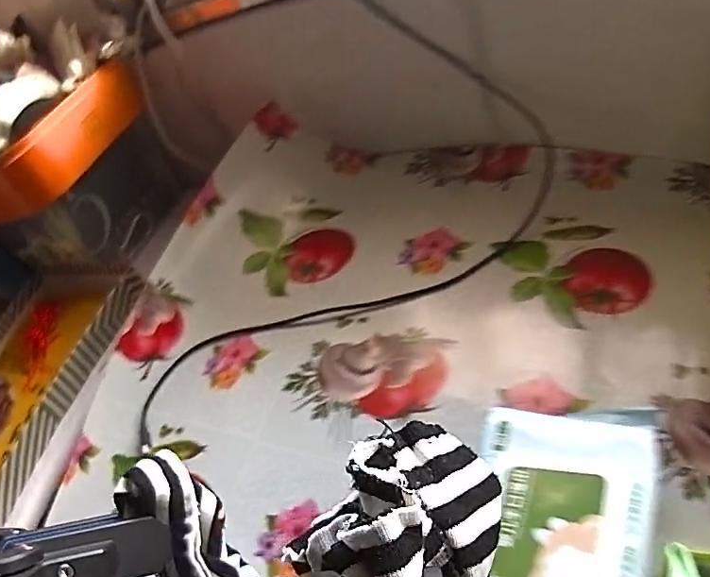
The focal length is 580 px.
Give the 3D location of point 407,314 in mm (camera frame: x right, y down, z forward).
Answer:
(39, 20, 435)

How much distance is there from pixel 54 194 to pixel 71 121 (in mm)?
77

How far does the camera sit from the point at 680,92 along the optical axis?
402mm

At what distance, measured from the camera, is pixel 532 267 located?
0.427m

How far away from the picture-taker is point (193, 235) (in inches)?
20.80

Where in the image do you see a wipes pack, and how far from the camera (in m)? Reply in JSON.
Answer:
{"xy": [566, 513], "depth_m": 0.226}

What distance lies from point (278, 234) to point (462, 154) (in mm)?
190

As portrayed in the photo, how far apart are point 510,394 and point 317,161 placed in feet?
1.122

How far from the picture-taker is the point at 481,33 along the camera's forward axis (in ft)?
1.473

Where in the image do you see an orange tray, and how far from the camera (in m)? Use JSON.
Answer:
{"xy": [57, 149], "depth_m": 0.526}

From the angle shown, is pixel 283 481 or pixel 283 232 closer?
pixel 283 481

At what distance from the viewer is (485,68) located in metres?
0.474

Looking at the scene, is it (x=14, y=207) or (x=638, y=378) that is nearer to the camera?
(x=638, y=378)

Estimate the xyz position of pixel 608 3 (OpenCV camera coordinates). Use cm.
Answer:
(18.3, -23.0, 37.8)

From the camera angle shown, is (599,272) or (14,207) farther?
(14,207)

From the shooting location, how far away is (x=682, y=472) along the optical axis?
0.278m

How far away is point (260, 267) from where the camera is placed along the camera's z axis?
0.534m

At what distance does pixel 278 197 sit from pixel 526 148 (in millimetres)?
242

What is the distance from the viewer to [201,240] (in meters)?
0.533
